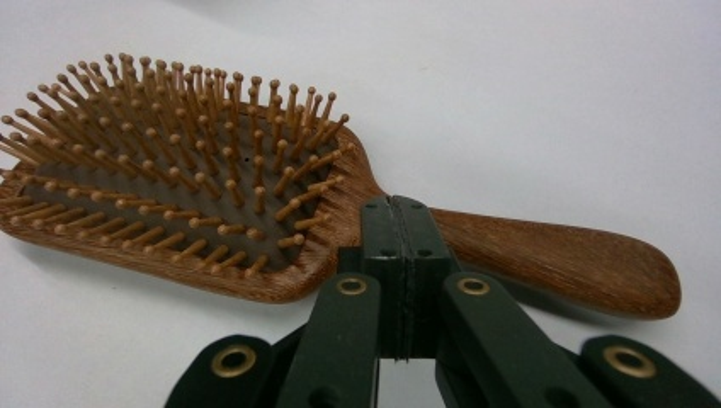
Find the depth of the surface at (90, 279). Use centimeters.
approximately 13.4cm
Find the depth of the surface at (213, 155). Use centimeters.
approximately 12.6cm
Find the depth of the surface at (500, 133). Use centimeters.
approximately 18.0cm
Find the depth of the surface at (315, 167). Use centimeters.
approximately 13.5cm
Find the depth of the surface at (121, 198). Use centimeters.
approximately 12.4cm
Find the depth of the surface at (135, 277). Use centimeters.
approximately 13.5cm
